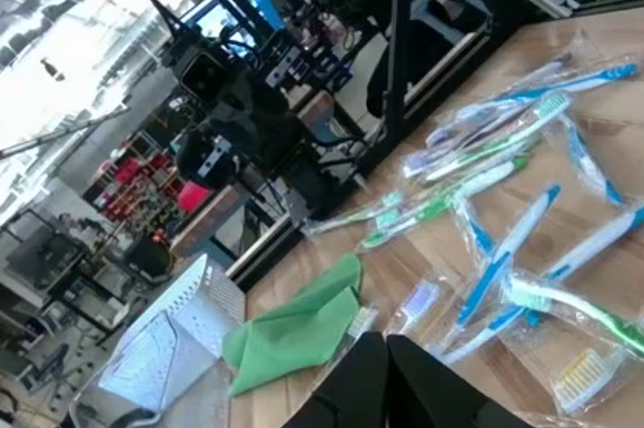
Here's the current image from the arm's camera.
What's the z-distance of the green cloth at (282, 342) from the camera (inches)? 19.4 inches
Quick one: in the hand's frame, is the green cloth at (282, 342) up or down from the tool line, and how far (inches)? down: 6.8 inches
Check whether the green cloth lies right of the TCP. no
